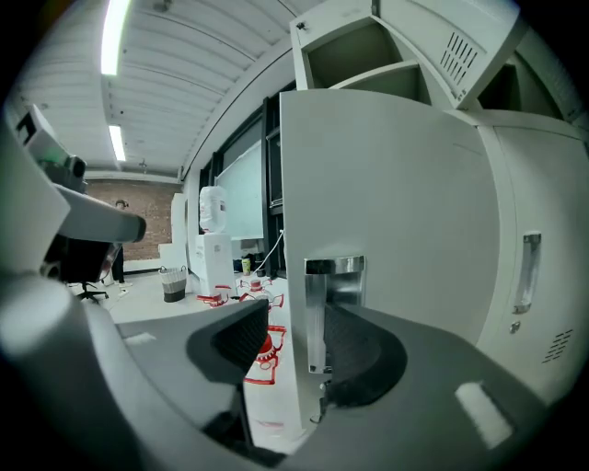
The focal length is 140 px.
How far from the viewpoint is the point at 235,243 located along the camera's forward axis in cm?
205.5

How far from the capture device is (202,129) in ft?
6.494

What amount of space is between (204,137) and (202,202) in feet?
6.106

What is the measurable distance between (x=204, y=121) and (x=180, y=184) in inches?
95.74

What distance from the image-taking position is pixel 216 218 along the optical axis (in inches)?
47.66

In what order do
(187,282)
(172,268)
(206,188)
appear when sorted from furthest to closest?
(187,282) > (172,268) > (206,188)

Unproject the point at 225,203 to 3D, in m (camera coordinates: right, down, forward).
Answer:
(-0.739, -0.308, 1.334)

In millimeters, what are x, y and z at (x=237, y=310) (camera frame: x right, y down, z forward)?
(-33, 43, 68)

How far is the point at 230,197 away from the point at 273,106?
1473 millimetres

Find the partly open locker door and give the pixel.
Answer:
(404, 192)

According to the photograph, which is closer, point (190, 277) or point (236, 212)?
point (236, 212)

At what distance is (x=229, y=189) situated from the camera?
82.21 inches

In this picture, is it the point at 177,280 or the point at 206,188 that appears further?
the point at 177,280

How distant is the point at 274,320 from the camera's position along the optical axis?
519 mm

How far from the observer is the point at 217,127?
1.804m

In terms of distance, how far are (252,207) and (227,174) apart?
1.048m

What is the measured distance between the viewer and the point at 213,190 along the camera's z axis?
1214 mm

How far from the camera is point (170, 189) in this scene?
10.386 feet
